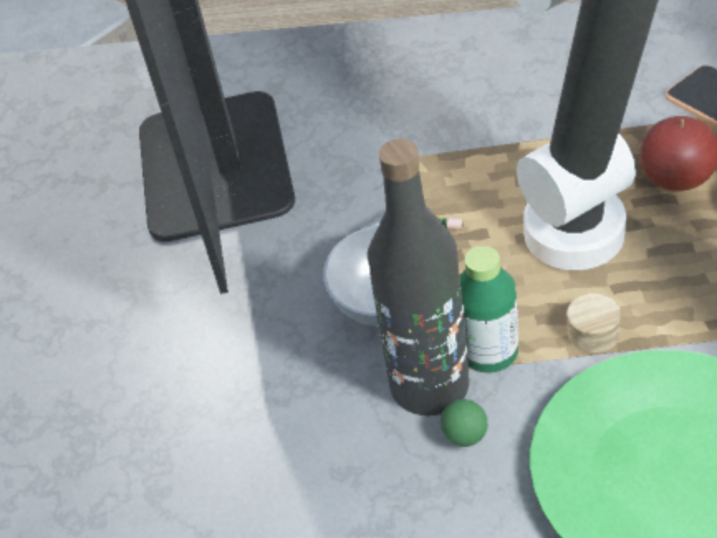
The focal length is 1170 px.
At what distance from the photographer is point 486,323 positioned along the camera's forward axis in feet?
3.515

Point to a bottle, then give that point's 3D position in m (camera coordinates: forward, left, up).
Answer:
[416,292], at (0.970, -0.047, -0.019)

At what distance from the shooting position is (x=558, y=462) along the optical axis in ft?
3.407

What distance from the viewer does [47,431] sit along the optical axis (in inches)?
45.07

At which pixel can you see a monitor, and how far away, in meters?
(191,93), 1.205 meters

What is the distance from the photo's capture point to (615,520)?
1.006 metres

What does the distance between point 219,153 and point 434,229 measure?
1.444 feet

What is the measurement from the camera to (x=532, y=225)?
1199mm

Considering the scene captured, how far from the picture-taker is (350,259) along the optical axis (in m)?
1.210

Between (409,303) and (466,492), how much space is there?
0.615ft

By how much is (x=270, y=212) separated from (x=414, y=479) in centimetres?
37.5

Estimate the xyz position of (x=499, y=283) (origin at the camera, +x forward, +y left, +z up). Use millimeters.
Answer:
(1056, -125, -13)

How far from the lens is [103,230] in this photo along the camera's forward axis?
1324 mm

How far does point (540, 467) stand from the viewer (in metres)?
1.031

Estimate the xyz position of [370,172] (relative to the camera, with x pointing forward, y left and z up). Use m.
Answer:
(1.332, -0.013, 0.109)
